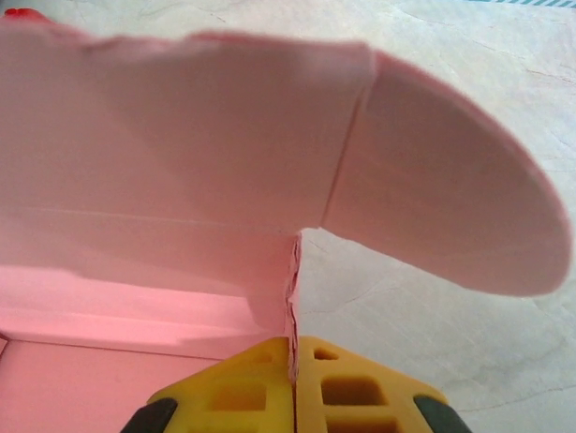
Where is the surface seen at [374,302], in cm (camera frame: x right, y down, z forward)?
(4.8, 4.8, 20.4)

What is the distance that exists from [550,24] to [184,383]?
0.419 metres

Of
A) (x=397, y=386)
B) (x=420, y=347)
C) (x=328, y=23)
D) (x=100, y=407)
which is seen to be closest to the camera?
(x=397, y=386)

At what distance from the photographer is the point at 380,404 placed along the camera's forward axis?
2.52 inches

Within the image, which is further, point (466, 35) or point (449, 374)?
point (466, 35)

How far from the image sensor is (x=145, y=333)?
0.173 m

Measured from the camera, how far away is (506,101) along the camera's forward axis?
0.927 feet

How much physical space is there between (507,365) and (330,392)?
0.167 m

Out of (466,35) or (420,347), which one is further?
(466,35)

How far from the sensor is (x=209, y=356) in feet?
0.605

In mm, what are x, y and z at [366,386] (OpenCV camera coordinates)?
(15, 33, 70)

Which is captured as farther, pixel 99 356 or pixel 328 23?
pixel 328 23

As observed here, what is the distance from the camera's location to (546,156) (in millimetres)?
259

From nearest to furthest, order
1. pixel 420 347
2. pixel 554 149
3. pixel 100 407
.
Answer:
pixel 100 407 → pixel 420 347 → pixel 554 149

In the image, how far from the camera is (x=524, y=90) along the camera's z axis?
289 millimetres

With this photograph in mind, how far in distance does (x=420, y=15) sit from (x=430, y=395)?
13.90 inches

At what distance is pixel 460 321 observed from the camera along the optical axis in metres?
0.201

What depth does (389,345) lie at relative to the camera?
19.3 cm

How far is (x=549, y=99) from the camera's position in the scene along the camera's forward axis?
0.286 m

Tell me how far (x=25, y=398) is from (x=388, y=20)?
1.210ft

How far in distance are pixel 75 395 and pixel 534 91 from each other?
0.368 metres

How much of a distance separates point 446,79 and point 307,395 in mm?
294

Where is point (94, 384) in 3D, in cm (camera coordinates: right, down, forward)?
(-9.4, 8.2, 17.6)
